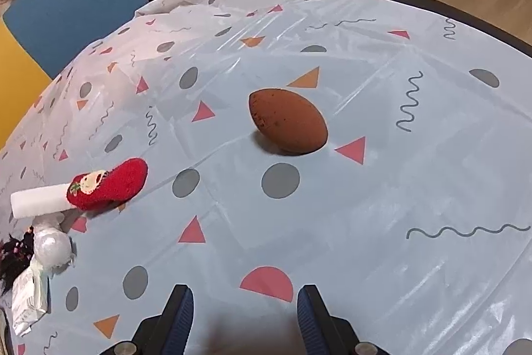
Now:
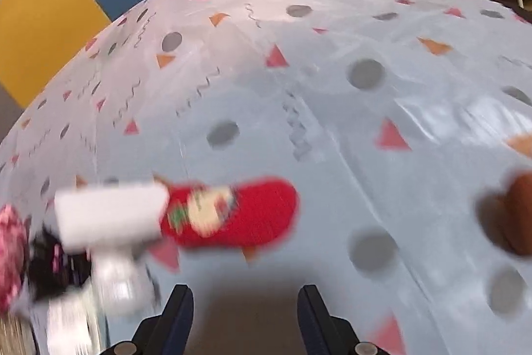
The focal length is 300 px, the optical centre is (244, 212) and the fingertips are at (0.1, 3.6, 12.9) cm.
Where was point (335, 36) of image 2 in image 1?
[177, 59]
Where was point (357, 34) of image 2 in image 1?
[193, 52]
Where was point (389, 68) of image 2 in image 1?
[205, 69]
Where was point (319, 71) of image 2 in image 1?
[164, 86]
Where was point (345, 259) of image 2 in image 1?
[170, 194]
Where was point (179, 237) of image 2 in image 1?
[75, 199]
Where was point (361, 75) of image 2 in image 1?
[186, 80]
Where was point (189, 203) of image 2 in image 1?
[81, 179]
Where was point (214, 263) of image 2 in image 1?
[103, 218]
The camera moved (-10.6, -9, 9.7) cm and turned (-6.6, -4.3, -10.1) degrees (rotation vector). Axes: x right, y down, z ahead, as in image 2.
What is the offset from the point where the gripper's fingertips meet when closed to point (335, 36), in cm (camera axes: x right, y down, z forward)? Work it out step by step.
In image 1: (177, 59)
Lens distortion: too large to triangulate
Depth by eye ≈ 23.0 cm
Right of the camera ≈ 8.3 cm
Down from the camera ≈ -16.0 cm
From the fingertips = (right, down, depth) - fingertips = (8.3, -16.0, 23.0) - (0.1, 3.6, 12.9) = (8.2, -19.6, 10.1) cm
Is that point where the fingertips would close? no
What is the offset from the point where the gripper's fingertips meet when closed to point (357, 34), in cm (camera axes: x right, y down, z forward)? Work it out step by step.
In image 1: (193, 52)
Lens distortion: too large to triangulate
Depth by eye ≈ 23.0 cm
Right of the camera ≈ 10.5 cm
Down from the camera ≈ -16.6 cm
From the fingertips = (right, down, depth) - fingertips = (10.5, -16.6, 23.0) - (0.1, 3.6, 12.9) = (10.4, -20.2, 10.1) cm
Is that point where the fingertips would close? no
